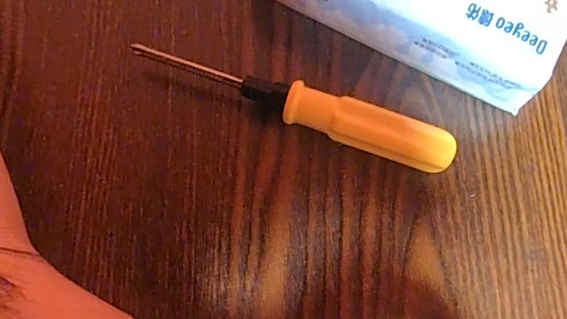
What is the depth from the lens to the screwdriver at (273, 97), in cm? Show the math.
Edge pixels: (130, 46), (455, 157)
True size across the view ≈ 16.3 cm
Size in pixels = √((455 − 130)² + (157 − 46)²) = 343 px
Focal length ≈ 440 px
Depth = focal length × true size / size in pixels = 440 × 16.3 / 343 = 20.9 cm
